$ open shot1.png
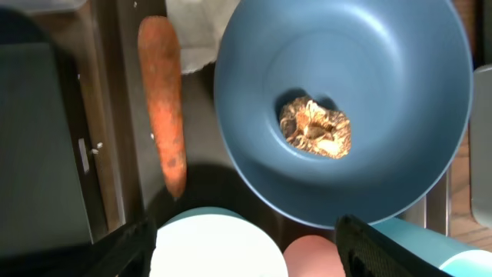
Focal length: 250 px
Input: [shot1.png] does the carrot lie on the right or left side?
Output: left
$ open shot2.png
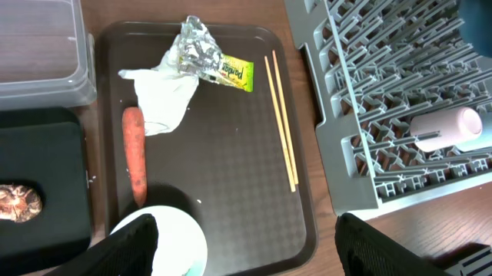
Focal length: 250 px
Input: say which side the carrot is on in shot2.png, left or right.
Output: left
